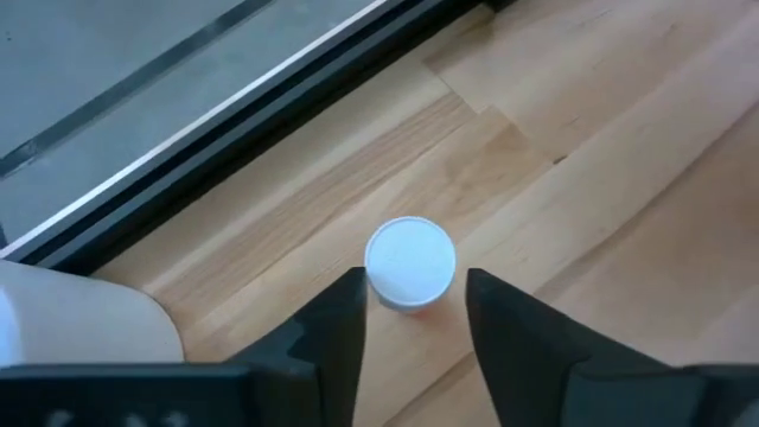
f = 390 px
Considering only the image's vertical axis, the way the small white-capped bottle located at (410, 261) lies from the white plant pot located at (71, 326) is up.
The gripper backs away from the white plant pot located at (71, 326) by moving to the right.
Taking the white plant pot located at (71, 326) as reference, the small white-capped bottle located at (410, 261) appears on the right side in the photo.
